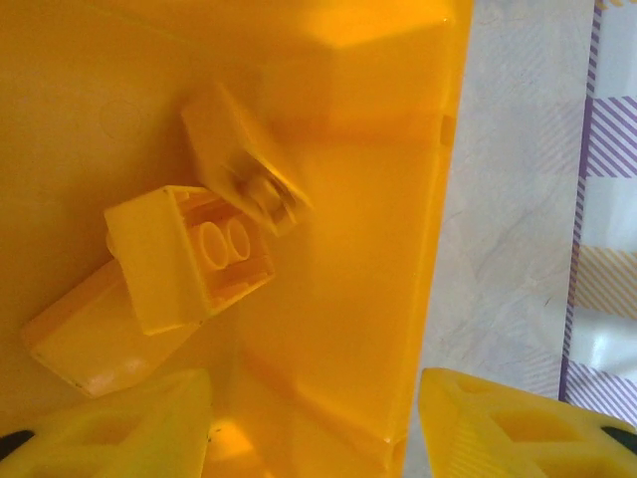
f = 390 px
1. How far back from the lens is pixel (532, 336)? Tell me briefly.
The camera sees pixel (532, 336) at a depth of 397mm.
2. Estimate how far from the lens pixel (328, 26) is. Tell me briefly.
The camera sees pixel (328, 26) at a depth of 110mm.
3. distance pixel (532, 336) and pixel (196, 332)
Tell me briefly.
Going straight from pixel (532, 336) to pixel (196, 332) covers 376mm.
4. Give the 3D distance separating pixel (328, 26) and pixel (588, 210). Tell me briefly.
The direct distance between pixel (328, 26) and pixel (588, 210) works out to 494mm.
